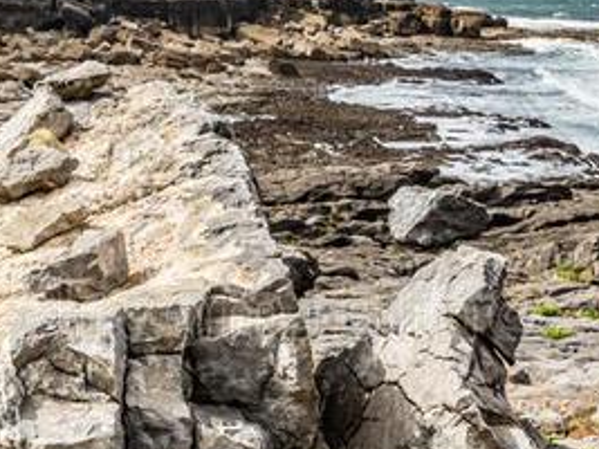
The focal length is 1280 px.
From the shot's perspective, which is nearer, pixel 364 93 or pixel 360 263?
pixel 360 263

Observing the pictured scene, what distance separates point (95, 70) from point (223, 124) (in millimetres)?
2691

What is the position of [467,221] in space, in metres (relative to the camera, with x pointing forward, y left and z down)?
(35.89, -4.70, -0.09)

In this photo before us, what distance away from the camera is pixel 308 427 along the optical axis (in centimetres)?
866

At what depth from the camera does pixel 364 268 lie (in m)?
32.6

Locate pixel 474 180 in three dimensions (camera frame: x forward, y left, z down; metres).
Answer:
(44.05, -5.99, -1.49)

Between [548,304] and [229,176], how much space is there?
713 inches

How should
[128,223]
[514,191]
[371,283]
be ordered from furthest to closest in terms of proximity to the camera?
[514,191] > [371,283] > [128,223]

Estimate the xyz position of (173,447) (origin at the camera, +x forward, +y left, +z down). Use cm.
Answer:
(798, 79, 140)

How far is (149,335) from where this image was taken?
8.46 meters

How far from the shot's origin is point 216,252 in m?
10.1

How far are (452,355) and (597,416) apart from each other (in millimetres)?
7387

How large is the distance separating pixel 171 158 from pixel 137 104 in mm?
1611

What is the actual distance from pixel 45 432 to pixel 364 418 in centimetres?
270

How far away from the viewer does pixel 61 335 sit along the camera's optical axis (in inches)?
319

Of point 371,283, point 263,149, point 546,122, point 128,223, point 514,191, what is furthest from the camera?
point 546,122

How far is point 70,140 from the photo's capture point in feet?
44.9

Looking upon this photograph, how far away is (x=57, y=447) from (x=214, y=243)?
3.04 meters

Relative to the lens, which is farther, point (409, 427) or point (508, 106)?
point (508, 106)

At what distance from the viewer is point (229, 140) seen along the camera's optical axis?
40.8 feet

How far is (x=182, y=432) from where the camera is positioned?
26.3 feet

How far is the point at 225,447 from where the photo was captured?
8.15m

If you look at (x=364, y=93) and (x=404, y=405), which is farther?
(x=364, y=93)
